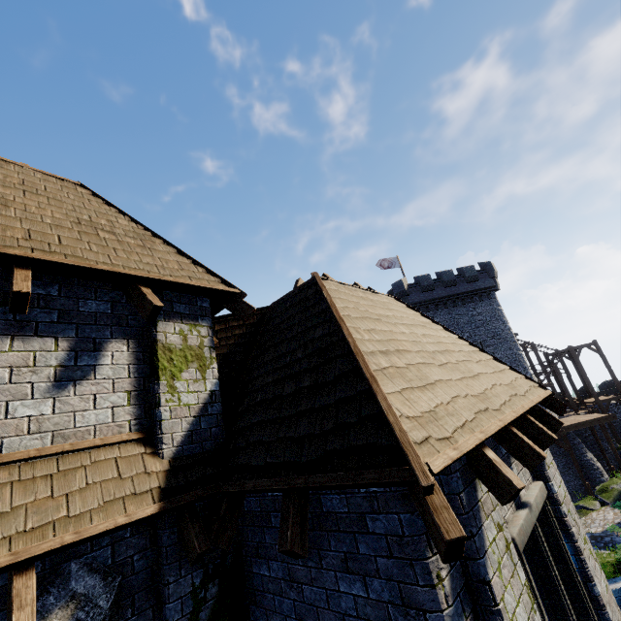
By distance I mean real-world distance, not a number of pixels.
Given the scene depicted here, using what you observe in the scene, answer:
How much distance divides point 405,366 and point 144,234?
5.27 m

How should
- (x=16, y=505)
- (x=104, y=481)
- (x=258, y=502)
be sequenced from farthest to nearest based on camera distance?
1. (x=258, y=502)
2. (x=104, y=481)
3. (x=16, y=505)

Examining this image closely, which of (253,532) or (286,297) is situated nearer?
(253,532)

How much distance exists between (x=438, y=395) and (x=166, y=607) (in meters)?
4.00

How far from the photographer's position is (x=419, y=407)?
3.25m

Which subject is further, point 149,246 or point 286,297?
point 286,297

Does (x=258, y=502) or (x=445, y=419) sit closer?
(x=445, y=419)

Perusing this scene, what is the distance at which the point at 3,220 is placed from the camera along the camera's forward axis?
4.02 m

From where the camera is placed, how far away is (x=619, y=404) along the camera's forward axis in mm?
33312

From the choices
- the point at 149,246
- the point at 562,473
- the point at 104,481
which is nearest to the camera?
the point at 104,481

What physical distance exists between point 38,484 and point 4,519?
0.37 meters

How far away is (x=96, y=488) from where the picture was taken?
346 cm

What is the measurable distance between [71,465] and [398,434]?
3.62 meters

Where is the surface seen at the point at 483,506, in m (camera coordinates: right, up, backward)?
(1.90, -2.15, -3.41)

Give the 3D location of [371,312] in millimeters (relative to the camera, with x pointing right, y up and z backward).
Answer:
(1122, -45, -5742)

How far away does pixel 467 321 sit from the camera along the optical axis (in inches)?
1286

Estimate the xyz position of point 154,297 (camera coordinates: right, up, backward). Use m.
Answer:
(-2.22, 0.19, -4.43)

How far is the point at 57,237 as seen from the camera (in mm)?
4379

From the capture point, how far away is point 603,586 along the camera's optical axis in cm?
534

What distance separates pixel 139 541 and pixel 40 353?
102 inches

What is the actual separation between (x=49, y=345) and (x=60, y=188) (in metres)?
3.66

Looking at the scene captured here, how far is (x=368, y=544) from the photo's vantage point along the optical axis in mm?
3145

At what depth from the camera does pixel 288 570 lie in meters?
3.84
